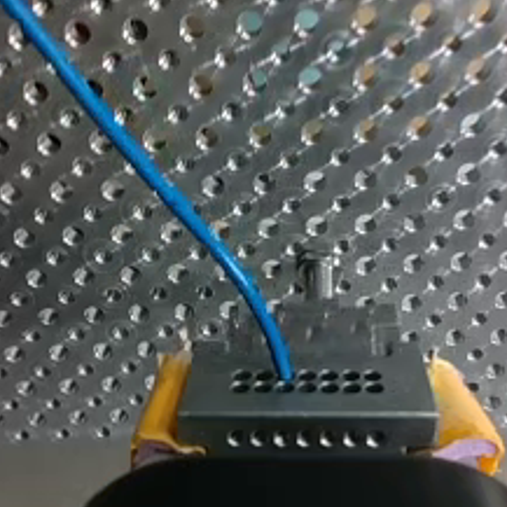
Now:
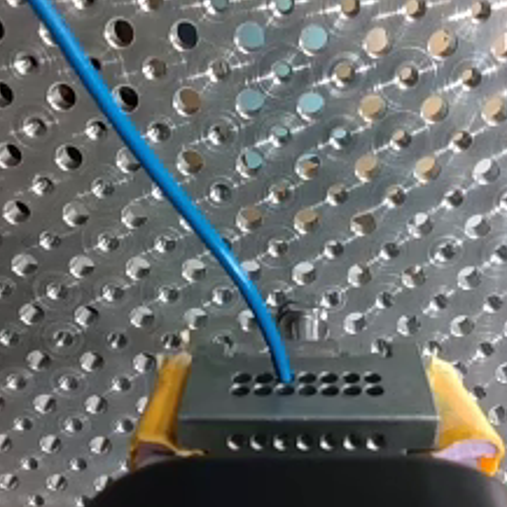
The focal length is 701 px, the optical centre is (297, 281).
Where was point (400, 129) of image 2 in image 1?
[393, 93]
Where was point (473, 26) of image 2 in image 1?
out of view
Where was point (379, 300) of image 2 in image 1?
[385, 244]
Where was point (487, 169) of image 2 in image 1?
[474, 122]
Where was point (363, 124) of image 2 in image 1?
[359, 92]
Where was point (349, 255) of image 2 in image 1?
[355, 207]
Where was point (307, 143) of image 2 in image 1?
[310, 112]
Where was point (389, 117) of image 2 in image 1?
[382, 83]
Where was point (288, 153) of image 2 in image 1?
[294, 122]
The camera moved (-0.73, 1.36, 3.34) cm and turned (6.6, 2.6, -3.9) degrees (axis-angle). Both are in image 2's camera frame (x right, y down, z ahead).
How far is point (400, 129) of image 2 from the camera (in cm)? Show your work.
Match in image 1: (393, 93)
Lens distortion: small
Without the rotation = (393, 93) rotated by (-6.6, -2.6, 3.9) degrees = (368, 184)
Parallax in y = 184 - 129 = 55 px
Pixels from centre = 184 - 281 = -97 px
Depth = (focal length * move down - pixels from centre * move ahead) / parallax = (701 * 1.36 - (-97) * 3.34) / 55 = (953.36 - (-323.98)) / 55 = 1277.34 / 55 = 23.2 cm
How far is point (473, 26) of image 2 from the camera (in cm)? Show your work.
Match in image 1: out of view, so can't triangulate
Depth by eye: about 21.9 cm
